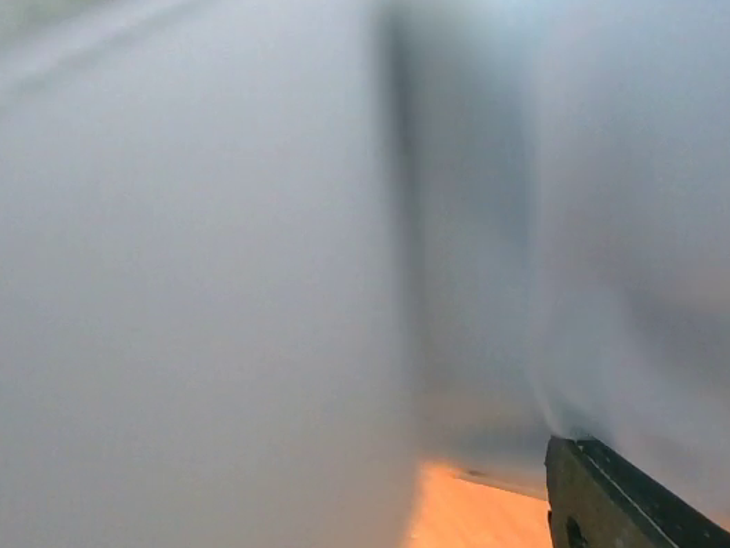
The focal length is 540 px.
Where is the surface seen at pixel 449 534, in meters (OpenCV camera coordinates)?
(0.054, 0.168, 0.348)

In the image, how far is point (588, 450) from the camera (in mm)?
83

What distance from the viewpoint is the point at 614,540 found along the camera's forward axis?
7.2 centimetres

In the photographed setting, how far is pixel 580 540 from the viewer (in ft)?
0.274

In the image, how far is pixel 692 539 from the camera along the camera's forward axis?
5.8 cm

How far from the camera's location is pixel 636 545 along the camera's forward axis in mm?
66

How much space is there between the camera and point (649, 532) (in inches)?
2.48

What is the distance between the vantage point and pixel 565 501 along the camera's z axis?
92mm

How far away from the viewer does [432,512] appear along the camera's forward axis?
35.6 cm

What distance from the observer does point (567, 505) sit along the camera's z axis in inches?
3.57
